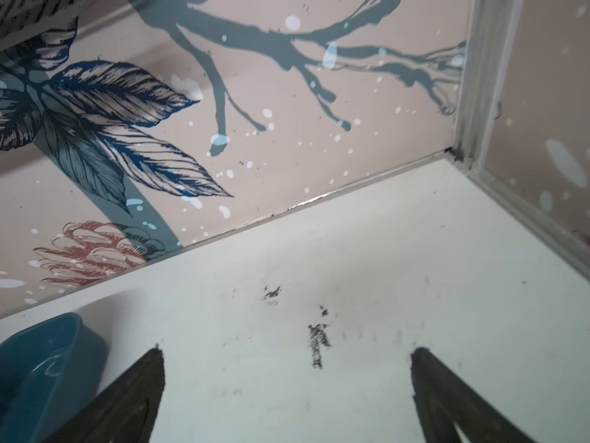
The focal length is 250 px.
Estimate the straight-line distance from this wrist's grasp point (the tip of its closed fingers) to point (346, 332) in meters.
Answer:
0.220

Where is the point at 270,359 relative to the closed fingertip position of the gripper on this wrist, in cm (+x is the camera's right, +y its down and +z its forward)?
(-2.6, 10.4, 20.0)

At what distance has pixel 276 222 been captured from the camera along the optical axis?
0.448 m

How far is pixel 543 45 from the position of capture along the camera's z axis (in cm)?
29.2

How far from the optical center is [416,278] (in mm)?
312

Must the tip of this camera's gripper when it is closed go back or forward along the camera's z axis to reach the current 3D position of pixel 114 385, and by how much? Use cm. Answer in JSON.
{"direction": "back", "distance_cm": 2.3}

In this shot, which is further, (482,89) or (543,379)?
(482,89)

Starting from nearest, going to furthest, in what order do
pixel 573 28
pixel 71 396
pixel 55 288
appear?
pixel 573 28 → pixel 71 396 → pixel 55 288

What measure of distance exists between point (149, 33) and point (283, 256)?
32.9 centimetres

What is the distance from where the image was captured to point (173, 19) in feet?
0.976

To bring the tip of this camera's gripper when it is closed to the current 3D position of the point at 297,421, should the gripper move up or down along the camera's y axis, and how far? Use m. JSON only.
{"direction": "down", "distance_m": 0.137}

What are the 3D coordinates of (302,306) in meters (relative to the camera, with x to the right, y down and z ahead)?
(0.010, 0.104, 0.328)

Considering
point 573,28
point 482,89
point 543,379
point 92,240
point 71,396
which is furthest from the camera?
point 92,240

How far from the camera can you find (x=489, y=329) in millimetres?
257

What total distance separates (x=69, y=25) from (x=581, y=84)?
1.898 ft

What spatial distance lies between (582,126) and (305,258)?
351 mm

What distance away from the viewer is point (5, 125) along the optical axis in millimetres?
334

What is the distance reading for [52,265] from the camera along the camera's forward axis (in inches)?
19.16

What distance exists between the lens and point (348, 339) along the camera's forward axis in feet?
0.940

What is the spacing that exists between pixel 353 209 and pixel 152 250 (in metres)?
0.406

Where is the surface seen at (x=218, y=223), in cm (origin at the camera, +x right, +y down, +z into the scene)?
(-15.2, 0.3, 49.1)

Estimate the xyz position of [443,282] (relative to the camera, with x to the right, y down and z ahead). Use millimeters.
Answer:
(175, 68, 299)

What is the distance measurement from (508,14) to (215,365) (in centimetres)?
54.7

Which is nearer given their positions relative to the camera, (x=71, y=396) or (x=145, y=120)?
(x=71, y=396)

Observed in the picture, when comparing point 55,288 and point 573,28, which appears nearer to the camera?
point 573,28

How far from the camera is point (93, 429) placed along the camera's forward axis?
60 mm

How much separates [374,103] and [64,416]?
559 mm
